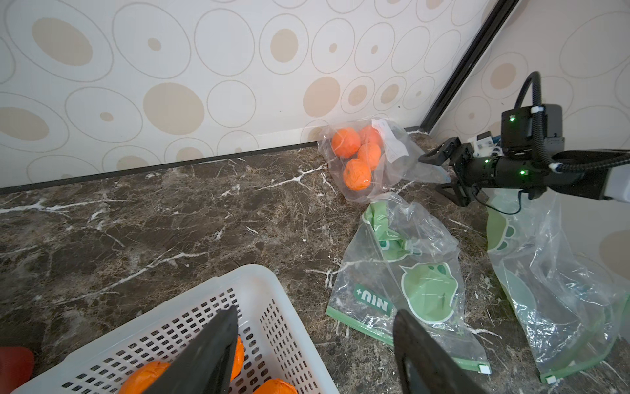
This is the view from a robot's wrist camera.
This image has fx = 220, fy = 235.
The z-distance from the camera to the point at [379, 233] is 44.2 centimetres.
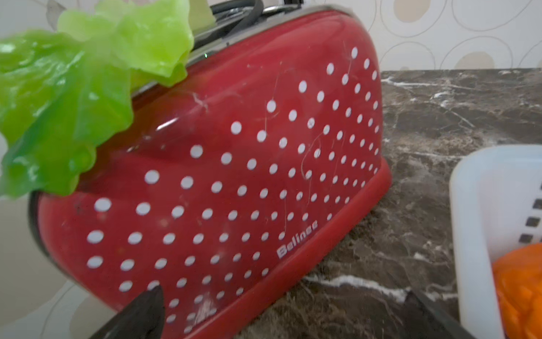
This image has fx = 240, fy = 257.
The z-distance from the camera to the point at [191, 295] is 16.6 centimetres.
